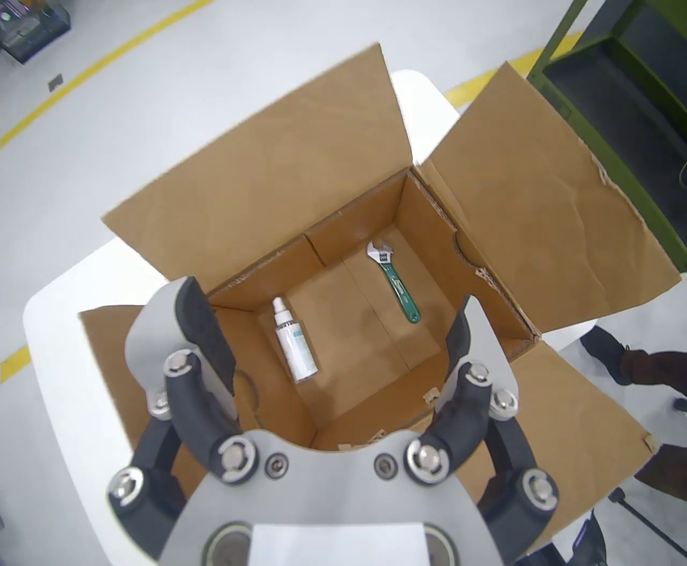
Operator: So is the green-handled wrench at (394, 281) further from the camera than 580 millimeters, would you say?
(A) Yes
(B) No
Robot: B
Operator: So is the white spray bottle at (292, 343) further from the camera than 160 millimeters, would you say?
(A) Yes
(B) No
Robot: A
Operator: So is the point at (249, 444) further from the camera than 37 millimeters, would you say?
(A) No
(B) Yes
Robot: B
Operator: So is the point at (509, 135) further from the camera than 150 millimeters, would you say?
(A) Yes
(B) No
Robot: A
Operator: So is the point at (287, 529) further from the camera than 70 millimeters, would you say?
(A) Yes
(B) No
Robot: B
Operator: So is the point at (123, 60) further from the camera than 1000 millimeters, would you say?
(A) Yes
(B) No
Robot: A
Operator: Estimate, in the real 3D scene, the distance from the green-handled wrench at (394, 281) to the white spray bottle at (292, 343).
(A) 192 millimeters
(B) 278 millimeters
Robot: A
